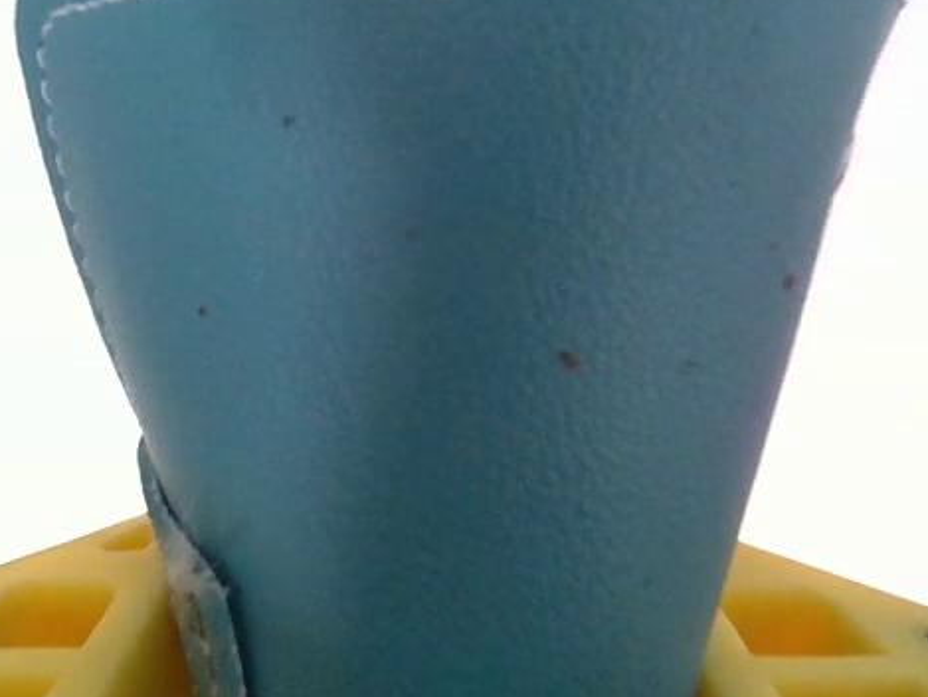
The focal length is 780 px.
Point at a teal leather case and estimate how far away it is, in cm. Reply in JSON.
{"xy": [462, 337], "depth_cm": 4.8}
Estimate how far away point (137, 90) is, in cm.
5.0
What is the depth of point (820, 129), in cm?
5.0
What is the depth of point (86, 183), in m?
0.057
